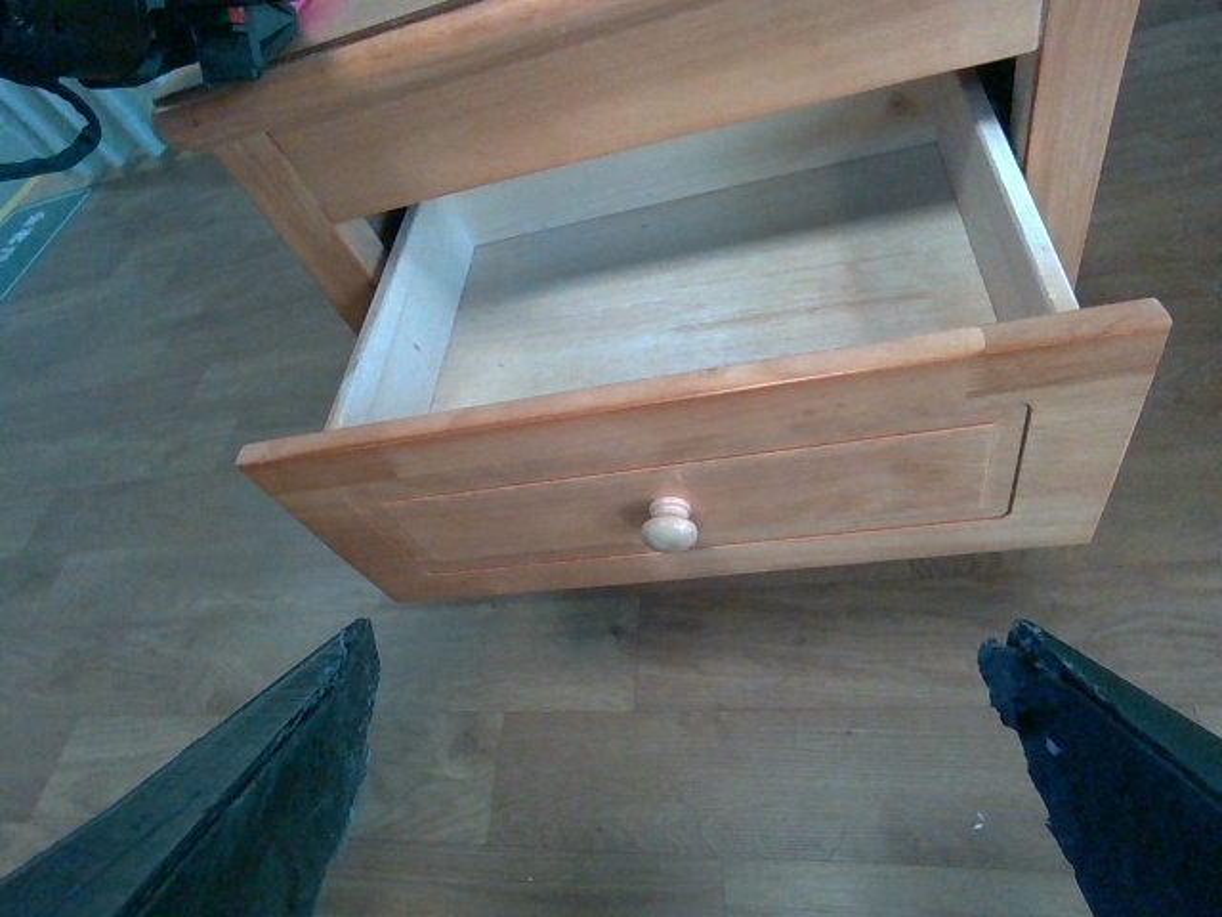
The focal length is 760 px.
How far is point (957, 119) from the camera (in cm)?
41.1
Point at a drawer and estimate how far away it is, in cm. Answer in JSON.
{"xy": [791, 339], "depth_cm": 43.0}
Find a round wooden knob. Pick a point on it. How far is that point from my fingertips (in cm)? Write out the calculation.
Where the fingertips would meet: pixel (672, 638), depth ≈ 10.0 cm
Round wooden knob: pixel (669, 533), depth ≈ 33.0 cm
Forward = object depth − fingertip depth = 33.0 − 10.0 = 23.0 cm
Right of the fingertips ≈ 1.6 cm
Down from the fingertips ≈ 0.6 cm
Straight-line distance = √(forward² + right² + down²) = √(23.0² + 1.6² + 0.6²) = 23.1 cm
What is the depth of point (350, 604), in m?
0.81
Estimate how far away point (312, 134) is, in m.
0.39
